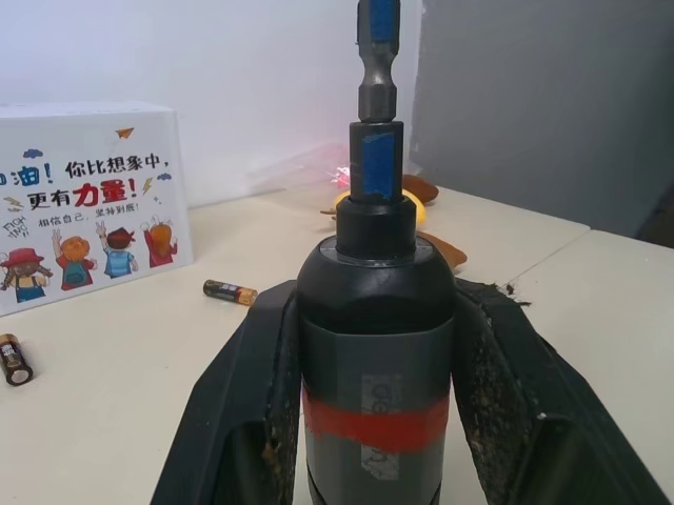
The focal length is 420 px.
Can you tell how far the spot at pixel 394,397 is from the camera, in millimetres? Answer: about 80 mm
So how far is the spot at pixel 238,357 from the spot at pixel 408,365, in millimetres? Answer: about 32 mm
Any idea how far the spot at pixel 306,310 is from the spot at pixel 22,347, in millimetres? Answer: about 312 mm
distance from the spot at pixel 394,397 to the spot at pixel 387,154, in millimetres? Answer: about 47 mm
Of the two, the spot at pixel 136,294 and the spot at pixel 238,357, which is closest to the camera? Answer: the spot at pixel 238,357
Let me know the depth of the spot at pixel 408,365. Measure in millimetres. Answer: about 79 mm
